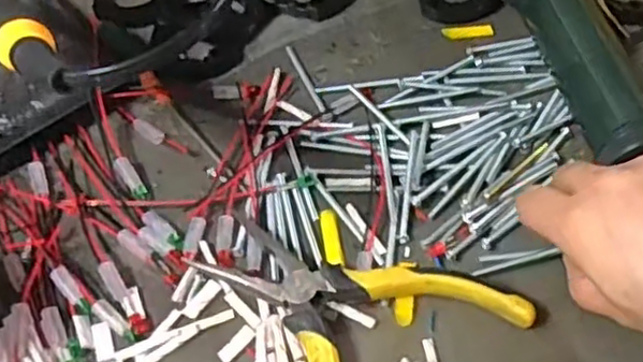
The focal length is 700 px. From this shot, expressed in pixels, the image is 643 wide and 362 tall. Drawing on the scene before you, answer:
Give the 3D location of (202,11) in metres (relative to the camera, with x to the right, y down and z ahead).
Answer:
(-0.071, -0.104, 0.440)

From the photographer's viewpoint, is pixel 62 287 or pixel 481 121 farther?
pixel 481 121

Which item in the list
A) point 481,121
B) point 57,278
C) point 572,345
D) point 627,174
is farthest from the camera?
point 481,121

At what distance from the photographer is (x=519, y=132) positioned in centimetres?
37.0

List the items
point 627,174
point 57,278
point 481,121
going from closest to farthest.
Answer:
point 627,174, point 57,278, point 481,121

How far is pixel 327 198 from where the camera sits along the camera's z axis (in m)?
0.36

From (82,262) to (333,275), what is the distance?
0.392ft

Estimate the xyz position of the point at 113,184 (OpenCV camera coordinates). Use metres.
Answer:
(-0.103, 0.001, 0.374)

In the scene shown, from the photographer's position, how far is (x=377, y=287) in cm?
31.2

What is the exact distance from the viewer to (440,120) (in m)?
0.38

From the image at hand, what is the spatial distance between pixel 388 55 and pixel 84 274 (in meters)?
0.20

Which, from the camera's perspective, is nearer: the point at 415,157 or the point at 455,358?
the point at 455,358

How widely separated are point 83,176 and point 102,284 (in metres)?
0.07

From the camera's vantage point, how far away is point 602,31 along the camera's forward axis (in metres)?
0.36

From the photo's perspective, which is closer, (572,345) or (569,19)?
(572,345)

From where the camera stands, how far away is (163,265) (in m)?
0.34

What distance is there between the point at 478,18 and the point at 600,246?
206 mm

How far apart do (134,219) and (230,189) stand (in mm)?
48

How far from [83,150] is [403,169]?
0.554 feet

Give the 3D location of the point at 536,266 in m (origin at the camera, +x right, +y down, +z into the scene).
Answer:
(0.104, 0.041, 0.329)

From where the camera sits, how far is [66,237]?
14.03 inches

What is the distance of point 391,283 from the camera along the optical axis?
12.28 inches

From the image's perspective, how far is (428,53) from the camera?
412mm
